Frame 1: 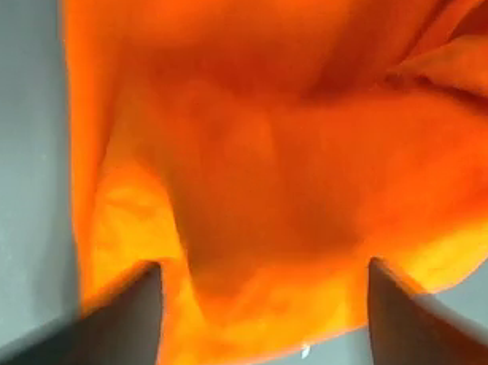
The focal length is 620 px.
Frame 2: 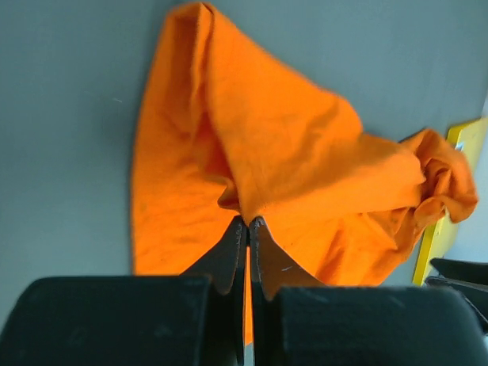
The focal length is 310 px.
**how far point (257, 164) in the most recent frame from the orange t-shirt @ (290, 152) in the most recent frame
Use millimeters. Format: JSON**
{"answer_mm": 38}

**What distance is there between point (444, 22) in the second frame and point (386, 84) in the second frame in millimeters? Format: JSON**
{"answer_mm": 151}

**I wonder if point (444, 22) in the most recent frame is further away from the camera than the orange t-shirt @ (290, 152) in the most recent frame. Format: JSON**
{"answer": true}

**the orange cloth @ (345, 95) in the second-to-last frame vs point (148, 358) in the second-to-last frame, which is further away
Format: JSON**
{"answer": "orange cloth @ (345, 95) in the second-to-last frame"}

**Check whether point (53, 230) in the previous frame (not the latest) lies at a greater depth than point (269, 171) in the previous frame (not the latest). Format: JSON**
{"answer": true}

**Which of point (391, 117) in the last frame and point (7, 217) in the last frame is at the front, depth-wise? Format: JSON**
{"answer": "point (7, 217) in the last frame"}

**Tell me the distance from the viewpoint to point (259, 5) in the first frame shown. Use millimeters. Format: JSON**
{"answer_mm": 161}

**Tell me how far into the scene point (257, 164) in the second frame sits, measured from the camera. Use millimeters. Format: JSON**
{"answer_mm": 229}

